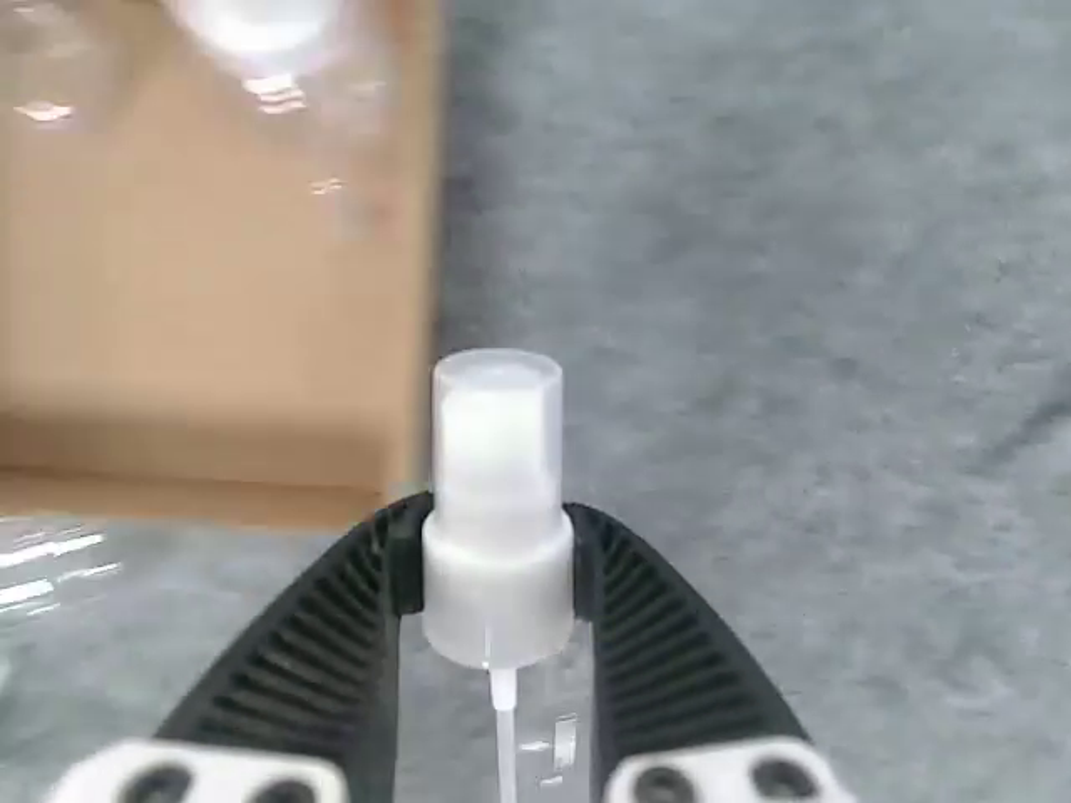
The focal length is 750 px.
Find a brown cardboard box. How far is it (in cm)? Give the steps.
Location: (213, 358)
Endpoints: (212, 517), (221, 77)
Size in pixels = sqrt((221 - 212)^2 + (517 - 77)^2) = 440 px
True size ≈ 13.8 cm
Distance from the camera = focal length * true size / size in pixels = 750 * 13.8 / 440 = 23.5 cm
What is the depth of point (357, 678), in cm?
9.2
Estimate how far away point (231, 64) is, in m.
0.237
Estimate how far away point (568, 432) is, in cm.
26.1
